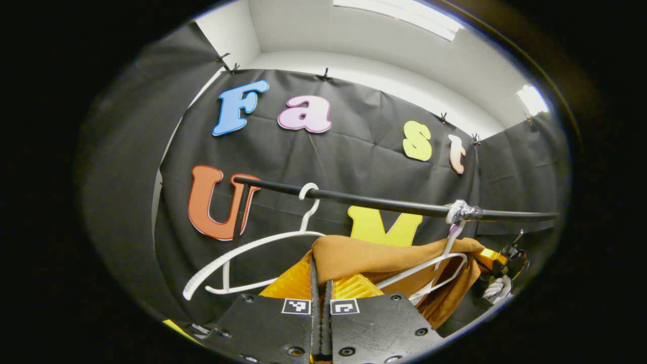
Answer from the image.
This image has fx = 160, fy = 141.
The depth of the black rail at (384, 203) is 18 cm.
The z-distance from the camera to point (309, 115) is 58 cm.
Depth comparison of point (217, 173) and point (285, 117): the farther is point (285, 117).
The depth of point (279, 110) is 57 cm.
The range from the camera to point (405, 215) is 54 cm.
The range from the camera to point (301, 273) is 11 cm.
